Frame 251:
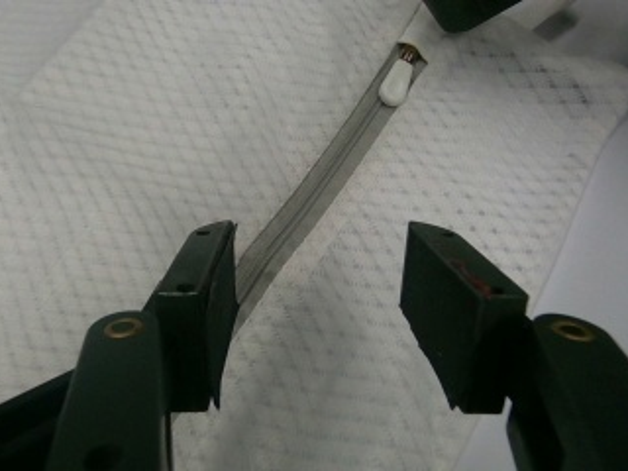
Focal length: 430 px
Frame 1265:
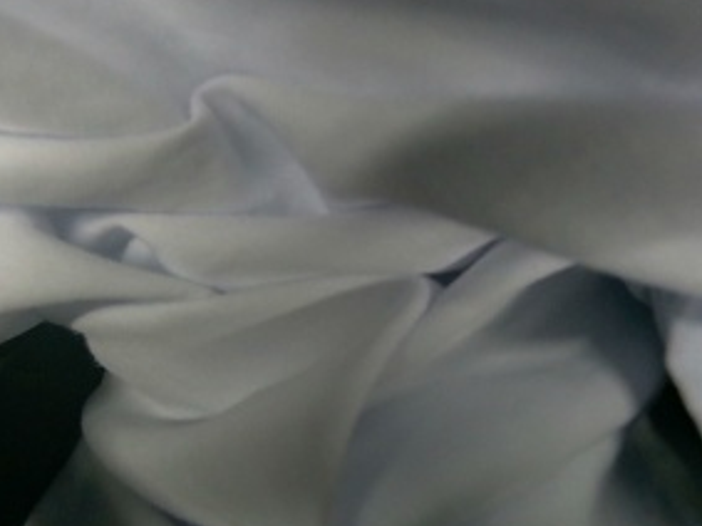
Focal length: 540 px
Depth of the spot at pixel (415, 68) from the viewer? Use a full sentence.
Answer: The camera sees the spot at pixel (415, 68) at a depth of 6.8 cm.
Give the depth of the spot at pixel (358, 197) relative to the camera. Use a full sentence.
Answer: The depth of the spot at pixel (358, 197) is 7.2 cm.
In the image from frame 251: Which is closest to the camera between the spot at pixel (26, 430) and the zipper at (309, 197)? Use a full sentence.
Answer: Out of the spot at pixel (26, 430) and the zipper at (309, 197), closest to the camera is the spot at pixel (26, 430).
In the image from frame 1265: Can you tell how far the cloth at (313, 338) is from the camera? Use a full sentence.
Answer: The cloth at (313, 338) has a depth from the camera of 7.4 cm.
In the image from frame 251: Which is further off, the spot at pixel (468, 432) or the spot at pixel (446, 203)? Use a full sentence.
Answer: Comparing the spot at pixel (468, 432) with the spot at pixel (446, 203), the object at greater depth is the spot at pixel (446, 203).
